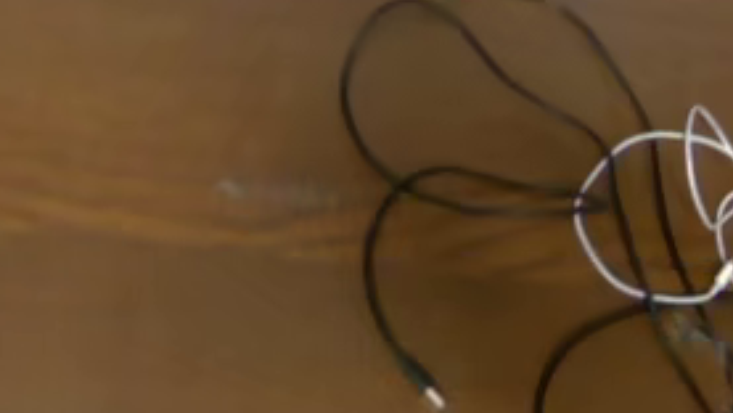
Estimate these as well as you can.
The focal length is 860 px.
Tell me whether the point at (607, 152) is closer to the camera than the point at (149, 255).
No.
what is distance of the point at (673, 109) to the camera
66.5 centimetres.
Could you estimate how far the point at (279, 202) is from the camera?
57.0 centimetres.
